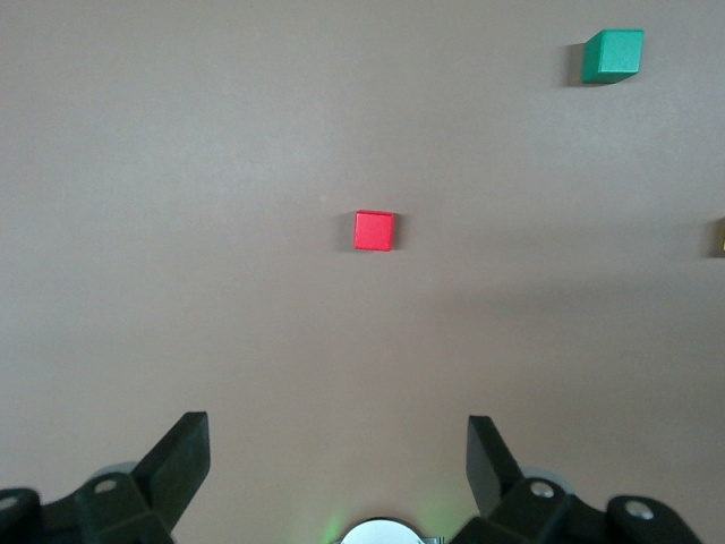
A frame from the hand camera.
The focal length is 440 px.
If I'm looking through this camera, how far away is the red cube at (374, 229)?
Approximately 59 cm
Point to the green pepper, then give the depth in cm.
I don't see any green pepper in this image.
